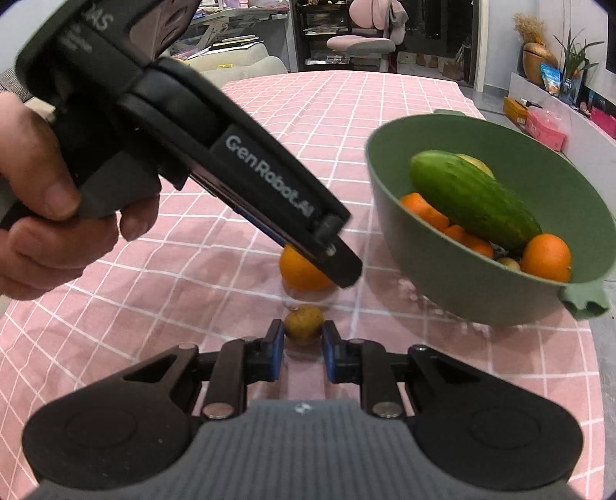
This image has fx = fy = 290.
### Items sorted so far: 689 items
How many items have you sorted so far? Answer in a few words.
689 items

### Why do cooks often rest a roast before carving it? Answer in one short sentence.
Resting helps the meat keep its juices when it is cut.

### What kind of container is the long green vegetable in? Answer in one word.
Bowl

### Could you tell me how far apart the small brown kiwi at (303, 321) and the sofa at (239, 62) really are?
The actual distance between the small brown kiwi at (303, 321) and the sofa at (239, 62) is close to 53.0 inches.

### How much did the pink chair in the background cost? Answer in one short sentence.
I can't tell what the chair cost from a photo.

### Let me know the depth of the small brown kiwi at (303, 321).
Along the camera's viewing axis, the small brown kiwi at (303, 321) is 5.6 inches out.

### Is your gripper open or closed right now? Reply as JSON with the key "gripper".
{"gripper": "closed"}

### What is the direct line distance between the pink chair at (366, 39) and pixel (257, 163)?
Pixel (257, 163) lies at a distance from the pink chair at (366, 39) of about 79.1 inches.

